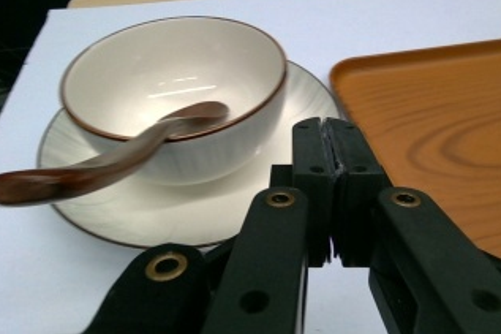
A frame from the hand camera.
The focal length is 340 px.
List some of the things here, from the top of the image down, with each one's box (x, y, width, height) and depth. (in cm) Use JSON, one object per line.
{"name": "white bowl", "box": [62, 17, 224, 168], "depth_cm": 21.0}
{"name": "white plate", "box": [38, 63, 302, 184], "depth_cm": 18.7}

